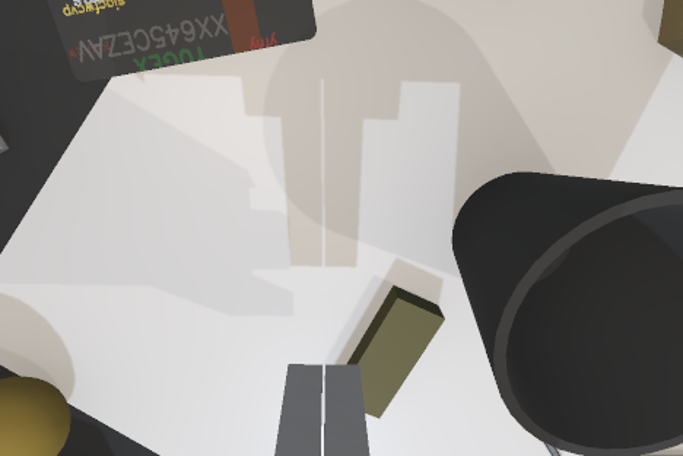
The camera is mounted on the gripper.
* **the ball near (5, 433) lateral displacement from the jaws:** Left: 0.12 meters.
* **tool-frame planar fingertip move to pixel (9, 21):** Left: 0.11 meters, then up: 0.12 meters.
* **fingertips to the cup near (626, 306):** 0.11 meters.
